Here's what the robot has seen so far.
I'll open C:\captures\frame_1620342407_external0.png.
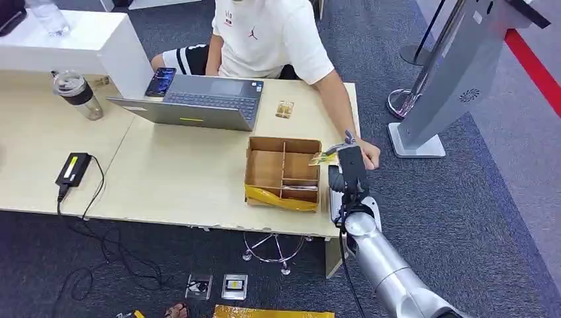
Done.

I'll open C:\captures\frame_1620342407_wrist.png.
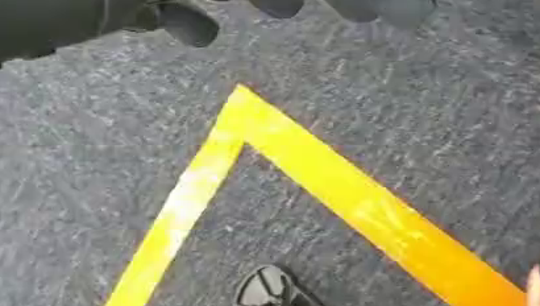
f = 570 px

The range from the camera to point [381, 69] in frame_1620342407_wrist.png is 0.559 m.
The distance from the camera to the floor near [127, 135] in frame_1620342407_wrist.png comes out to 0.705 m.
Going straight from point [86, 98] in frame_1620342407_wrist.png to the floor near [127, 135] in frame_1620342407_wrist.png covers 0.089 m.
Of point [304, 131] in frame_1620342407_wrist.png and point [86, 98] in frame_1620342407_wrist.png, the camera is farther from point [86, 98] in frame_1620342407_wrist.png.
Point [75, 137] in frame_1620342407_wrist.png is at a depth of 0.743 m.
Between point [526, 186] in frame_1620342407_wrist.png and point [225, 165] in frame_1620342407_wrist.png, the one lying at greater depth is point [225, 165] in frame_1620342407_wrist.png.
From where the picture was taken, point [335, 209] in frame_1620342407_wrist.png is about 0.554 m away.
